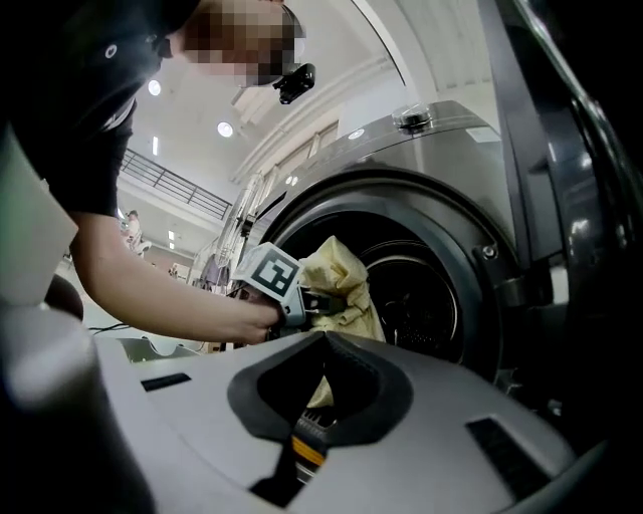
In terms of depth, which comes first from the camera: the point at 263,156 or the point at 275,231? the point at 275,231
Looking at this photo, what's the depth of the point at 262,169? Around 412 cm.
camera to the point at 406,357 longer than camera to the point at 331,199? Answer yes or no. no
